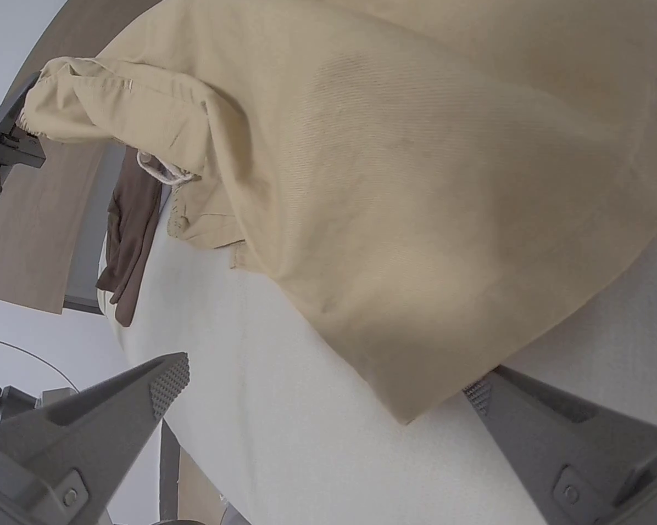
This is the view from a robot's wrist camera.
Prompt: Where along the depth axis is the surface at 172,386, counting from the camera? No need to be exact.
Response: ~9 centimeters

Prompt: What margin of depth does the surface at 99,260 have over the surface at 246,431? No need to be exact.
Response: ~55 centimeters

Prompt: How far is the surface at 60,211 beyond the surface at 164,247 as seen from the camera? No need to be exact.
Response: ~28 centimeters

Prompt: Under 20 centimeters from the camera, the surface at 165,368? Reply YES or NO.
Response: YES

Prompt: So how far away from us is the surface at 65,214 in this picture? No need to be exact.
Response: ~65 centimeters

